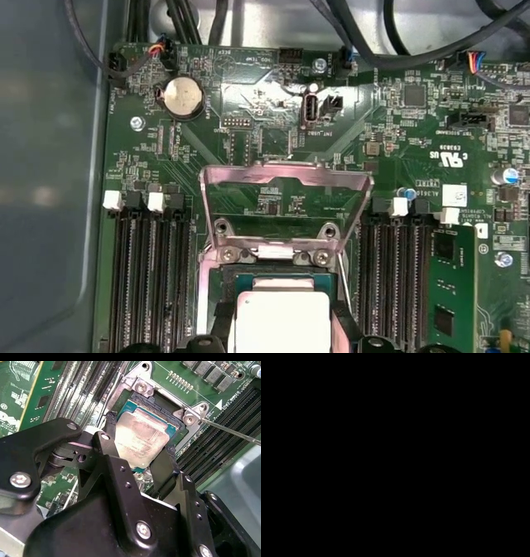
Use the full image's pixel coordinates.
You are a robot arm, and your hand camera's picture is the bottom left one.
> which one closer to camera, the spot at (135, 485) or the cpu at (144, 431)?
The spot at (135, 485).
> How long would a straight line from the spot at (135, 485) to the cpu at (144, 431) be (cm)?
About 6.9 cm.
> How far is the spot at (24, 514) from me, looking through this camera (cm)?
About 6.1 cm.
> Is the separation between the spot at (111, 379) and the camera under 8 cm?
No.
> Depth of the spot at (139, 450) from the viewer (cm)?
About 14.9 cm.
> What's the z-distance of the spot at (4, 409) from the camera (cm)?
About 15.0 cm.
